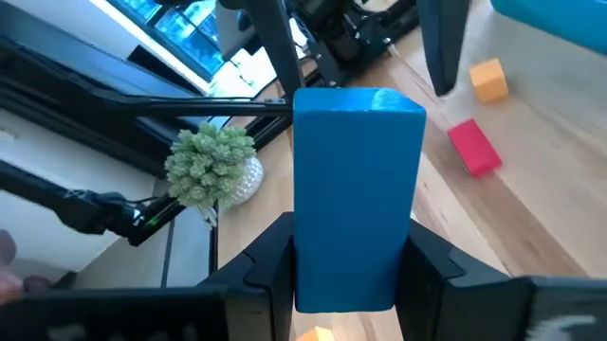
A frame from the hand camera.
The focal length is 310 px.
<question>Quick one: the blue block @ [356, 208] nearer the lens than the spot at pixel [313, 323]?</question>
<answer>yep</answer>
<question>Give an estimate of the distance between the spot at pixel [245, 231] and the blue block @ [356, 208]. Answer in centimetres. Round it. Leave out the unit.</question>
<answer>45</answer>
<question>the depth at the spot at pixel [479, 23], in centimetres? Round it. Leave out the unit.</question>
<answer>42</answer>
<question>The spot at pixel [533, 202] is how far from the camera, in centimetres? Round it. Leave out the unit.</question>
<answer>27</answer>
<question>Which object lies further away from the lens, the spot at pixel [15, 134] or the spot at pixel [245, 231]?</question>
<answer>spot at pixel [15, 134]</answer>
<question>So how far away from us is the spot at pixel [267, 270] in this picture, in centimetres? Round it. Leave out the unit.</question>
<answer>7</answer>
